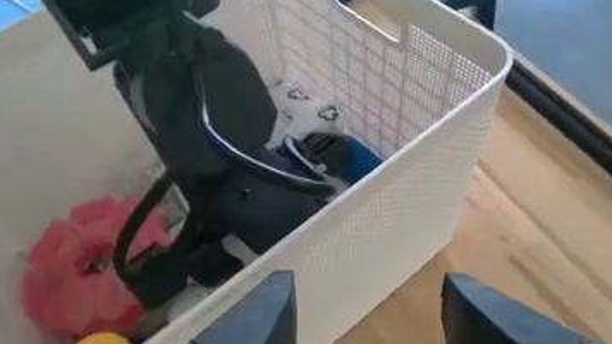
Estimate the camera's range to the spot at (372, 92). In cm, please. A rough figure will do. roughly 50cm
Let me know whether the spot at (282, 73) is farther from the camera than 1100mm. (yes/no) no
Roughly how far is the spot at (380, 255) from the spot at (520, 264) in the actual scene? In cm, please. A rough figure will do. roughly 17cm
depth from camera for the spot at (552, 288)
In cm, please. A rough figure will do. roughly 47cm
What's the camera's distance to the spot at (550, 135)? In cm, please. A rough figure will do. roughly 57cm
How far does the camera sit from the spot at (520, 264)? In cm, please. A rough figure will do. roughly 49cm
